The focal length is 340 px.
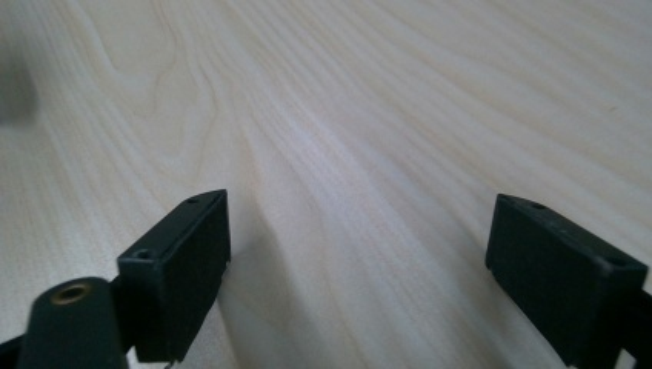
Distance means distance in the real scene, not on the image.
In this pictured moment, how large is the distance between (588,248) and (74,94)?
0.587 feet

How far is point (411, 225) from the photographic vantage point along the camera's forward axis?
0.361ft

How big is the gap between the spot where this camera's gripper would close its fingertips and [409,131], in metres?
0.040

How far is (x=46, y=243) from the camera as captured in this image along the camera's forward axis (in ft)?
0.348

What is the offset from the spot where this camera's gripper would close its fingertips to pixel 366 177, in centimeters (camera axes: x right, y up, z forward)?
(0.6, 0.9, 0.7)

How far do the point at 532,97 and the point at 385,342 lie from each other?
11.6 cm

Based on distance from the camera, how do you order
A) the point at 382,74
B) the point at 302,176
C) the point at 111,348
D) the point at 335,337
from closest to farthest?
the point at 111,348, the point at 335,337, the point at 302,176, the point at 382,74

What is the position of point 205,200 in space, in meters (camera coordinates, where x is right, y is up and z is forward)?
(-0.028, -0.004, 0.079)

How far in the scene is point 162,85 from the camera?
0.141 meters

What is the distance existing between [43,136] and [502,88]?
0.185 metres

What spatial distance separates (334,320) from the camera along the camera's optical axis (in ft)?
0.314

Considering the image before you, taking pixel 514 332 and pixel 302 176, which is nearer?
pixel 514 332

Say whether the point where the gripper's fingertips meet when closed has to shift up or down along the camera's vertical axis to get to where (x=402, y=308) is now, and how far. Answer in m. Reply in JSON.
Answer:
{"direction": "down", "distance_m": 0.030}

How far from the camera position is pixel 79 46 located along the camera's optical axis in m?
0.154

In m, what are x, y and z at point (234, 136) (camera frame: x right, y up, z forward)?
(-0.035, 0.018, 0.128)

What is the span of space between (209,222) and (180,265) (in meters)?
0.015

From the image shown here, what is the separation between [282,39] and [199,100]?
0.163 feet

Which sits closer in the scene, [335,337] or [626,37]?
[335,337]

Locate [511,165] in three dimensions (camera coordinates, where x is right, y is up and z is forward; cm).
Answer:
(6.8, 0.7, 12.2)

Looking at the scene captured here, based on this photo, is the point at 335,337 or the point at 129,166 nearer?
the point at 335,337

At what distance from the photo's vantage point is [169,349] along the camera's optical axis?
0.059 metres

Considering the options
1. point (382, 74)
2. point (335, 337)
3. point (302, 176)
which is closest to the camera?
point (335, 337)

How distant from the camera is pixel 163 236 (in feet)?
0.206

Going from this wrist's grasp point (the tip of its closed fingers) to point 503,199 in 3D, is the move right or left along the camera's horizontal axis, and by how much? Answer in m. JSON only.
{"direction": "right", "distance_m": 0.036}

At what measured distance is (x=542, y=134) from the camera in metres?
0.129

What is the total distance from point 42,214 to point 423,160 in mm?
133

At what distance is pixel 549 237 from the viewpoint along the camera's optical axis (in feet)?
0.225
